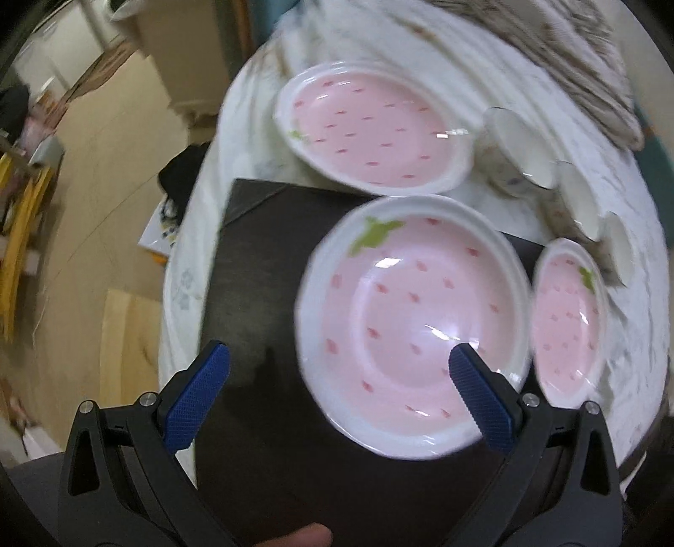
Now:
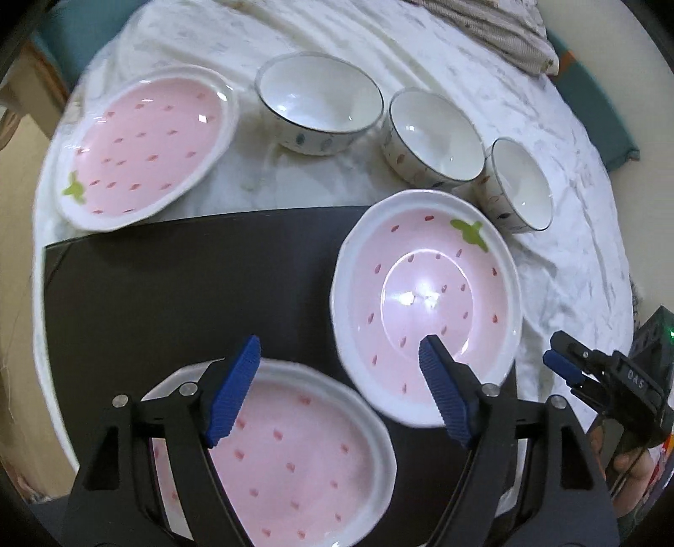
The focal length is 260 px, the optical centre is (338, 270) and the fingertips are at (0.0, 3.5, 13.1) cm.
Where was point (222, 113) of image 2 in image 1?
[451, 135]
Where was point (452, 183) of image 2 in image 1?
[585, 240]
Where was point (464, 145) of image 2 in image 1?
[587, 212]
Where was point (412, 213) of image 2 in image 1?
[563, 256]
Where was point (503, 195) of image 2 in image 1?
[609, 255]
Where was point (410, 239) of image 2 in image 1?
[558, 274]
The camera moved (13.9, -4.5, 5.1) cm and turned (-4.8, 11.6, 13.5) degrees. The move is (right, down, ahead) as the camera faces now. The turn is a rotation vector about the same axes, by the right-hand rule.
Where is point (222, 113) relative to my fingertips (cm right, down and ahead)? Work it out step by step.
Same point in image 1: (451, 135)
Lens distortion: too large to triangulate
Depth by eye ≈ 19.8 cm
Right of the camera ≈ -11.2 cm
Down from the camera ≈ -15.2 cm
From the fingertips = (right, down, depth) − fingertips = (-11.2, -15.2, 19.8) − (0.0, 3.5, 13.1) = (-11.2, -18.7, 6.7) cm
Is that point where the fingertips would close? no
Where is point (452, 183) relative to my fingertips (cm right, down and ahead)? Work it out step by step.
Same point in image 1: (585, 240)
Lens distortion: too large to triangulate
Depth by eye ≈ 20.5 cm
Right of the camera ≈ 10.0 cm
Down from the camera ≈ -7.7 cm
From the fingertips = (right, down, depth) − fingertips = (10.0, -7.7, 20.5) − (0.0, 3.5, 13.1) = (10.0, -11.2, 7.4) cm
Is that point where the fingertips would close? no
